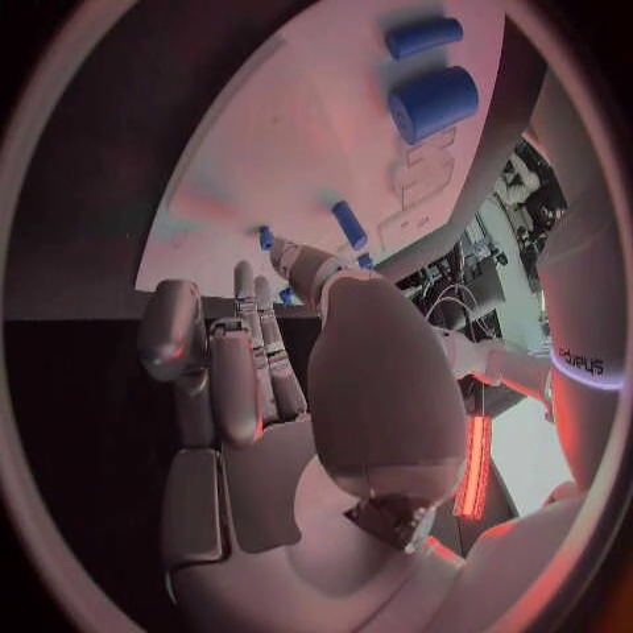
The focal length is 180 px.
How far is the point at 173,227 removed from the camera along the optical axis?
108mm

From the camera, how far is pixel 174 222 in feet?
0.345

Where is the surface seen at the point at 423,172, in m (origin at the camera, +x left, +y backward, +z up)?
(-0.112, -0.134, 0.116)

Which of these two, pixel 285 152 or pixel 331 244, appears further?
pixel 331 244

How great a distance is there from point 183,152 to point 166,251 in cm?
8.0

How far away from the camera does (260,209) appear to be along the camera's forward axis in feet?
0.455

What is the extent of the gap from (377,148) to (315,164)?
0.183 feet

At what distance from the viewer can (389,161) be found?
0.134 meters

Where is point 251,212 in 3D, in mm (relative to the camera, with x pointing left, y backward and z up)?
(53, -138, 72)

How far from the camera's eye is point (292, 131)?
0.089 m

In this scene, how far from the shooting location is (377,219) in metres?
0.219

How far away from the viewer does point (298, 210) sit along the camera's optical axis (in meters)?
0.158

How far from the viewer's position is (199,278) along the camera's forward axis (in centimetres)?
18.4

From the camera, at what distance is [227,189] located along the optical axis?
0.107m

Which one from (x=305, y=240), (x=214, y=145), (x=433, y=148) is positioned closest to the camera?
(x=214, y=145)

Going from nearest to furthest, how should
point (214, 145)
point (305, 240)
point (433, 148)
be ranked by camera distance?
point (214, 145), point (433, 148), point (305, 240)

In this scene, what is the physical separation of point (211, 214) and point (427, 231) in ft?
1.268

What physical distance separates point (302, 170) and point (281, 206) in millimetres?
34

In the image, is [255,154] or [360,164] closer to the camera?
[255,154]

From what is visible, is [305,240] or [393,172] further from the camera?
[305,240]

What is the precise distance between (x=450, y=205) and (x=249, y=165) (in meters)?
0.332

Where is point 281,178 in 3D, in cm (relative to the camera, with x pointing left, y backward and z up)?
(2.4, -12.0, 8.5)
